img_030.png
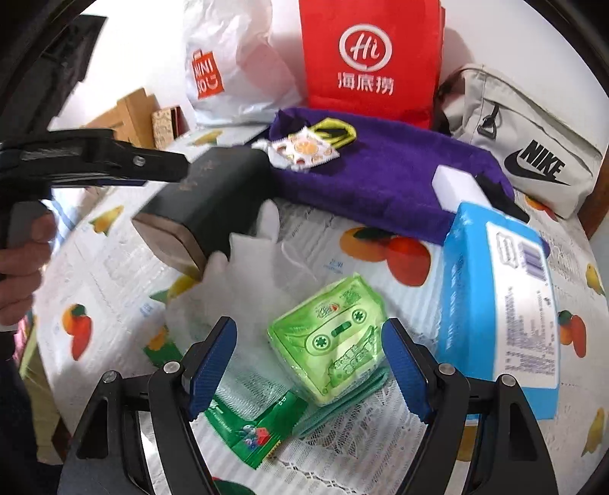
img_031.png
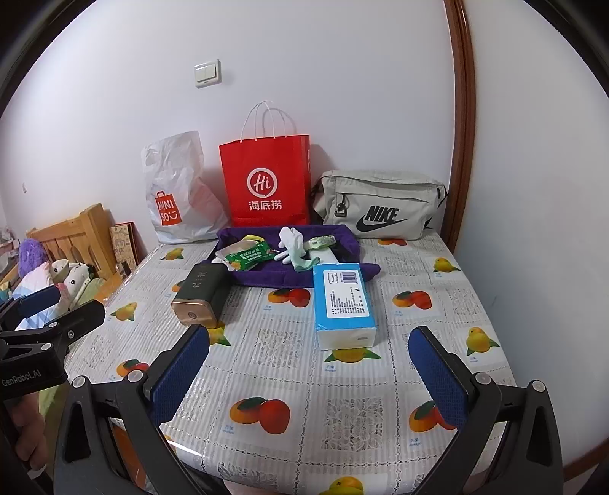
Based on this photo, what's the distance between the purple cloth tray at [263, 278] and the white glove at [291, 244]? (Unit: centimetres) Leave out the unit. 9.5
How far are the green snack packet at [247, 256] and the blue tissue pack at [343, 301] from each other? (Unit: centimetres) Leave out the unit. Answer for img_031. 25.9
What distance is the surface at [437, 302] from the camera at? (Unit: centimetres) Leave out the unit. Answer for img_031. 42.3
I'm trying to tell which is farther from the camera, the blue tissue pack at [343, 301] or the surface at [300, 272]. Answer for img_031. surface at [300, 272]
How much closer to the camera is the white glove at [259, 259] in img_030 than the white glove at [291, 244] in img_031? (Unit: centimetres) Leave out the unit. 35.1
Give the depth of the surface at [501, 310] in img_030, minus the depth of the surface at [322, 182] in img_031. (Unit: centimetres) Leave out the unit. -52.1
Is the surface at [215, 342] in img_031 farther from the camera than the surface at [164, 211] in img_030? yes
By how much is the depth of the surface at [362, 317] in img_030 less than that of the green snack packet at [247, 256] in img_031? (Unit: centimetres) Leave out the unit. 38.6
